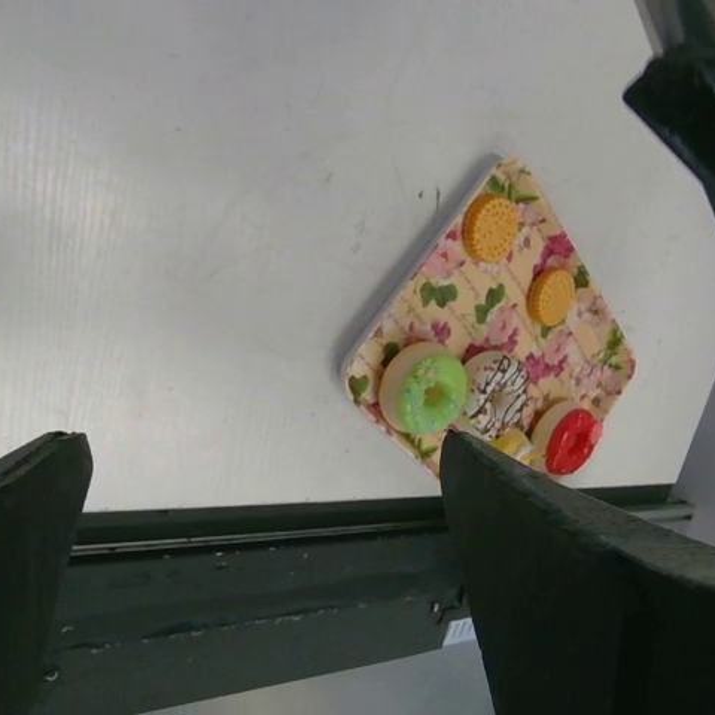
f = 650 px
How far apart are the jaw tips and the orange biscuit seen at <492, 219>? Measure in centimeters.
=> 37.9
Is the gripper going to be short of the flowered tray seen at <456, 306> even after moving 20 cm in the direction it points? Write 1 for yes and 0 for no.
=> 1
distance from fingertips to the green iced donut seen at <422, 380>? Measure in centimeters.
=> 32.2
Give me the side offset to the flowered tray seen at <456, 306>, measured from the fingertips. Measure in centimeters. Use signs: + is left.
=> -14.3
